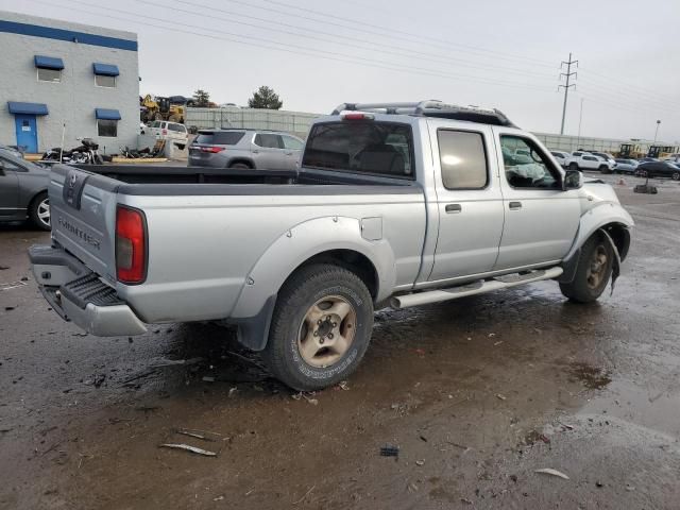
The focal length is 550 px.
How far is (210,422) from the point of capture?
341cm

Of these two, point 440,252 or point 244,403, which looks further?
point 440,252

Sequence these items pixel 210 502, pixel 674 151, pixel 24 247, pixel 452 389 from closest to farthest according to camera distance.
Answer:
pixel 210 502 → pixel 452 389 → pixel 24 247 → pixel 674 151

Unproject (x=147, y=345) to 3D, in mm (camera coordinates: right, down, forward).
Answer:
(-1602, 755, 4543)

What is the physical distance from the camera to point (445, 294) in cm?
454

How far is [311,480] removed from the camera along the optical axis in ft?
9.46

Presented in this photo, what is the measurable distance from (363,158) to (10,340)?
3.36 metres

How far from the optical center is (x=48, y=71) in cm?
2717

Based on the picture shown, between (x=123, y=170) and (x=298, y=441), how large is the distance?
9.52ft

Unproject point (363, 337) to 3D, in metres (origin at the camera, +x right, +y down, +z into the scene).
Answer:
(0.17, 0.60, 4.00)

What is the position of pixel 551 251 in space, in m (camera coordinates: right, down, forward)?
(2.16, -0.04, 5.58)

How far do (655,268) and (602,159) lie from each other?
132ft

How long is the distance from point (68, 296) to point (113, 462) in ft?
3.38

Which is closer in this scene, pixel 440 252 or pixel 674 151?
pixel 440 252

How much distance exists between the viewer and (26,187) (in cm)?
885

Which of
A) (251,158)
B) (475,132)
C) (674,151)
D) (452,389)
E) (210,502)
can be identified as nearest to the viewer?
(210,502)

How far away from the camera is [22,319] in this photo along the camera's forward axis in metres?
5.04

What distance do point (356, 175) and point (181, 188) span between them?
217 centimetres

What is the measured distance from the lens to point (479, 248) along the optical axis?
4.72m

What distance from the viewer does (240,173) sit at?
541 cm

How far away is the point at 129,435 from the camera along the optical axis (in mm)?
3229

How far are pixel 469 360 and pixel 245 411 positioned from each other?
1.99 metres

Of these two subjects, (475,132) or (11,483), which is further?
(475,132)
